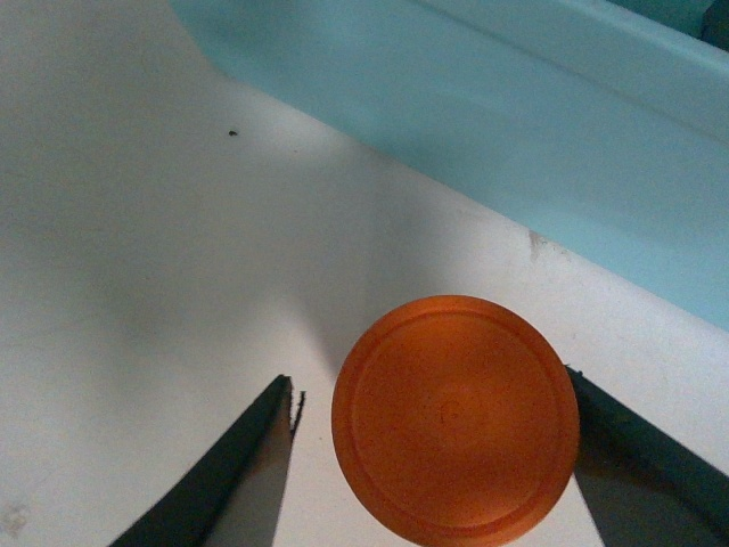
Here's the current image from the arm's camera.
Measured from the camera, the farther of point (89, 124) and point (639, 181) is point (89, 124).
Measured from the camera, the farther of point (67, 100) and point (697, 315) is point (67, 100).
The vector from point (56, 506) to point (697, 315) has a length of 24cm.
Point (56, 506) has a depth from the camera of 16cm.
